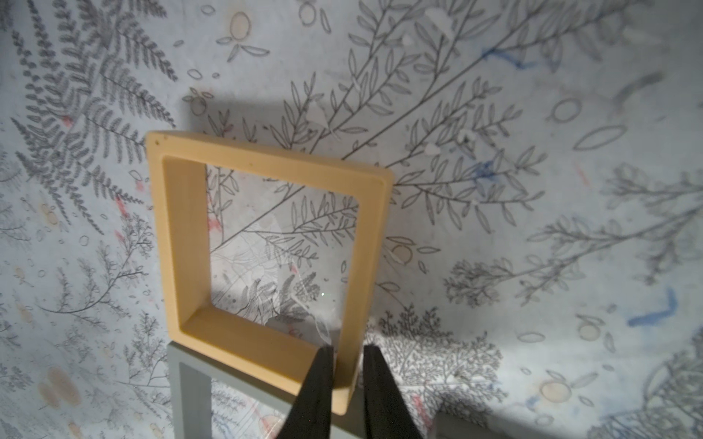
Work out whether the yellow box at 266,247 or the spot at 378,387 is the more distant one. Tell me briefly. The yellow box at 266,247, by depth.
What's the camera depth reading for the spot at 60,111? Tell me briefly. Roughly 126 mm from the viewpoint.
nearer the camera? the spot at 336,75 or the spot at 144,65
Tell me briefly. The spot at 336,75 is closer.
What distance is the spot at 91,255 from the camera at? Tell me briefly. It's 151 mm away.
